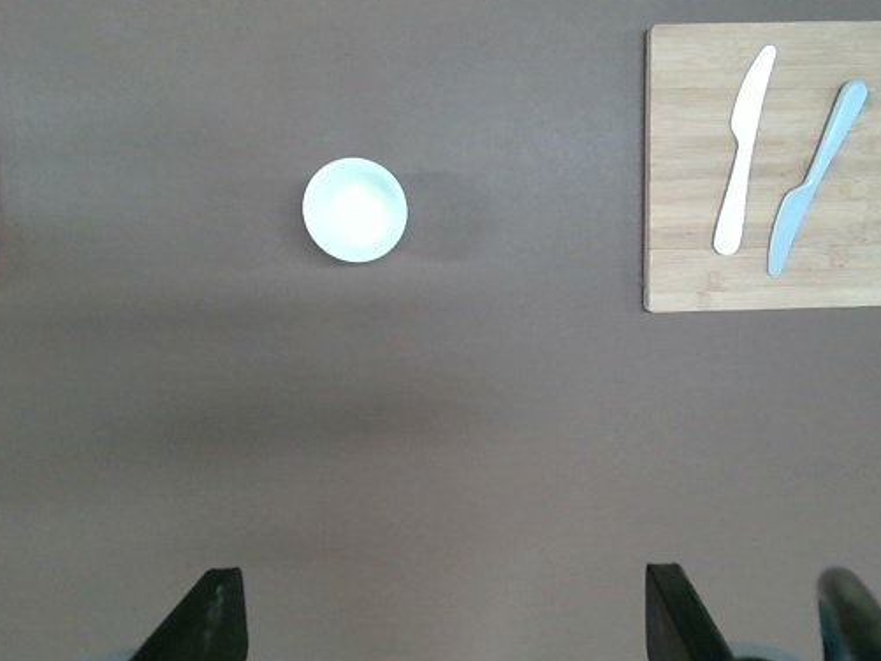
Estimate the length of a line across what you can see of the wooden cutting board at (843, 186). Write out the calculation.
True size ≈ 23.6 cm
Edge pixels: (841, 23), (845, 305)
Size in pixels = √((845 - 841)² + (305 - 23)²) = 282 px
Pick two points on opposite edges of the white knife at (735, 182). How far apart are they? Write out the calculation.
True size ≈ 16.8 cm
Edge pixels: (722, 254), (760, 52)
Size in pixels = √((760 - 722)² + (254 - 52)²) = 206 px
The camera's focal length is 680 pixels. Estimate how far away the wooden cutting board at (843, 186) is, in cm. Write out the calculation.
Distance from the camera = focal length × true size / size in pixels = 680 × 23.6 / 282 = 56.9 cm
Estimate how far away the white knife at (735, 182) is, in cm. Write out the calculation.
Distance from the camera = focal length × true size / size in pixels = 680 × 16.8 / 206 = 55.5 cm
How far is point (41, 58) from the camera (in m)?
0.551
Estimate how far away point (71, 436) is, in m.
0.602
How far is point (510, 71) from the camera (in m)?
0.565
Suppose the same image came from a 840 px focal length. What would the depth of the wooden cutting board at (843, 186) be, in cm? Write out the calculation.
Distance from the camera = focal length × true size / size in pixels = 840 × 23.6 / 282 = 70.3 cm
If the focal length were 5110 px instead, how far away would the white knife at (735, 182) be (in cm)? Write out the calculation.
Distance from the camera = focal length × true size / size in pixels = 5110 × 16.8 / 206 = 416.7 cm
